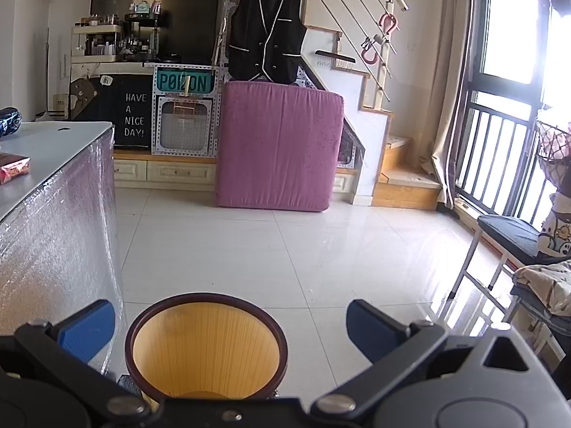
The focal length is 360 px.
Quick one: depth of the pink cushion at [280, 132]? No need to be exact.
The depth is 203 centimetres.
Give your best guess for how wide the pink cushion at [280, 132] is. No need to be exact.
About 72 centimetres across.
